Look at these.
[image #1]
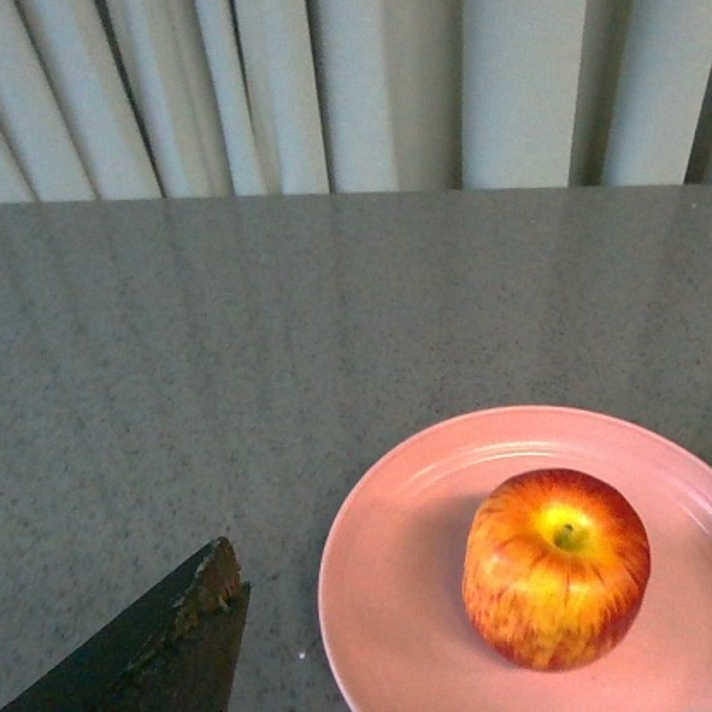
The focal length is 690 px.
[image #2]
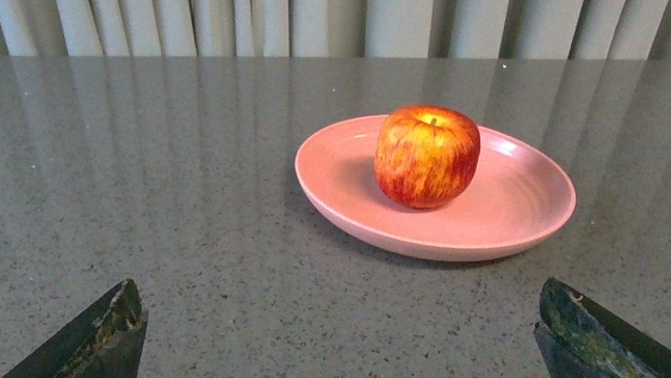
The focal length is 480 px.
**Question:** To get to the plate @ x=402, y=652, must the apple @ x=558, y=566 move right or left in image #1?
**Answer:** left

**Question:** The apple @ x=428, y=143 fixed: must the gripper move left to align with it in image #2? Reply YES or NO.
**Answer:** NO

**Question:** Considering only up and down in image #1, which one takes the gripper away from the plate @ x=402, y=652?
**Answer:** up

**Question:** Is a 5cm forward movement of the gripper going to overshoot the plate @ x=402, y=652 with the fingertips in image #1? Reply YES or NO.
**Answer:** NO

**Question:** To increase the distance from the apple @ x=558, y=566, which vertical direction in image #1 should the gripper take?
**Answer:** up

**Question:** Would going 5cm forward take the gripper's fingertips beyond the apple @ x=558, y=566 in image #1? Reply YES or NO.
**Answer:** NO

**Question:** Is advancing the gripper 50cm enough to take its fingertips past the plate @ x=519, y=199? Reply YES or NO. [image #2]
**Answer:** YES

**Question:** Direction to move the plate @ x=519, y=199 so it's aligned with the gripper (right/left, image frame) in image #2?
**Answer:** left

